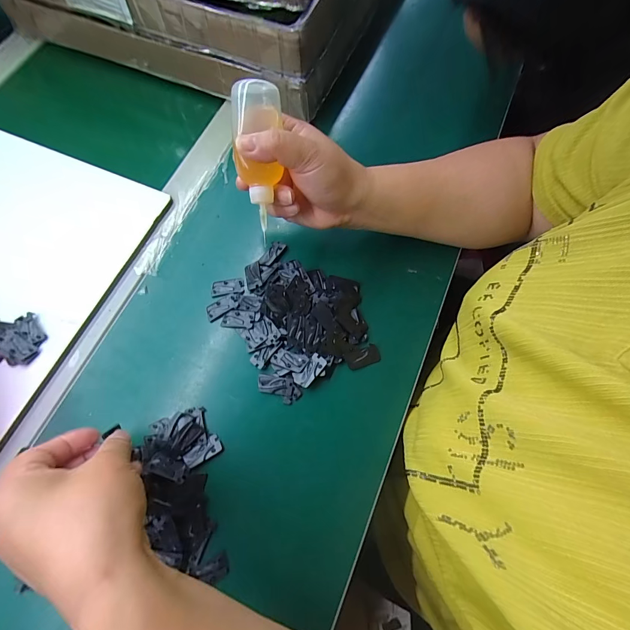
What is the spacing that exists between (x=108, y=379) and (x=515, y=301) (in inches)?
14.12

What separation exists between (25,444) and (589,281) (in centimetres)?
45.9

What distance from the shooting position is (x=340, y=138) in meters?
0.453

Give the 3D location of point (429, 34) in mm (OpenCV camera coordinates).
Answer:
(162, -395, 479)

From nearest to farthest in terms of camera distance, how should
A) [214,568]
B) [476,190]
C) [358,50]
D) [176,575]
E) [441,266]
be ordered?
[176,575] < [214,568] < [476,190] < [441,266] < [358,50]

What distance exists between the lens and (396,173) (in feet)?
1.022

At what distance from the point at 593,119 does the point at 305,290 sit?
27.6 centimetres

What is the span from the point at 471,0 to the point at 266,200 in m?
0.250

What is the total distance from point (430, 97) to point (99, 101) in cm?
51.2

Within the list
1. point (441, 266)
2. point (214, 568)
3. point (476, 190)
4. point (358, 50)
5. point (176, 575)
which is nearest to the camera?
point (176, 575)

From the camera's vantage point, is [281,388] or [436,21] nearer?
[281,388]

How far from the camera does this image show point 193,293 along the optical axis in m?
0.357

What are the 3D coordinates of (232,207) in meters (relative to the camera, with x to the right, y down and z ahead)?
(-0.096, -0.124, 0.393)

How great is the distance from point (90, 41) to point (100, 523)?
553 mm

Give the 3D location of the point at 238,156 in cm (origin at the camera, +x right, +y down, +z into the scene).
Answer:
(-6.0, -12.3, 26.5)

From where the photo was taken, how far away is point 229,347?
1.114 ft

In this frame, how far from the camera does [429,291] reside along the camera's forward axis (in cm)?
36.1

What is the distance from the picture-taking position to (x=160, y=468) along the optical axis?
0.297 m

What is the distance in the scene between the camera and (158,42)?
40.7 cm

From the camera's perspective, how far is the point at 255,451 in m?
0.311

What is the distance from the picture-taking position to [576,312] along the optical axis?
0.674ft

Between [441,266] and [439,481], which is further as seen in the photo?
[441,266]

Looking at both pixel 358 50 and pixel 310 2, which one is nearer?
pixel 310 2
